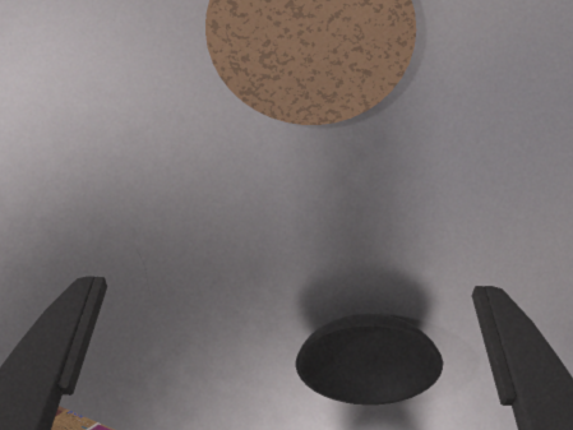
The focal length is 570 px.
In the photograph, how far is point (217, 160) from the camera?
29.7 centimetres

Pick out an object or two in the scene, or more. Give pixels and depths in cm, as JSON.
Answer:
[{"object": "bowl", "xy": [369, 360], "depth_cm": 40.8}, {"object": "coaster", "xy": [310, 26], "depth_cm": 23.7}]

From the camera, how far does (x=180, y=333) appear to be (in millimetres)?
407

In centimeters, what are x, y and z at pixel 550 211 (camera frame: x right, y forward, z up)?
(14.1, 30.7, 0.2)

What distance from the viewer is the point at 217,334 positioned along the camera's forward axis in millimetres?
405

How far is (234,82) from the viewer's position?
25.9 centimetres

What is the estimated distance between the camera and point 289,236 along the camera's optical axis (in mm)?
333

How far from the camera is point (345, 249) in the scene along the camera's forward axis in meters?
0.337

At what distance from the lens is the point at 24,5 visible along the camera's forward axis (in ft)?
0.798

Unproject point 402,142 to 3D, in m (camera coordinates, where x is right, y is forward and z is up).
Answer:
(0.057, 0.281, 0.036)

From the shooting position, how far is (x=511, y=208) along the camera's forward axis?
30.7cm
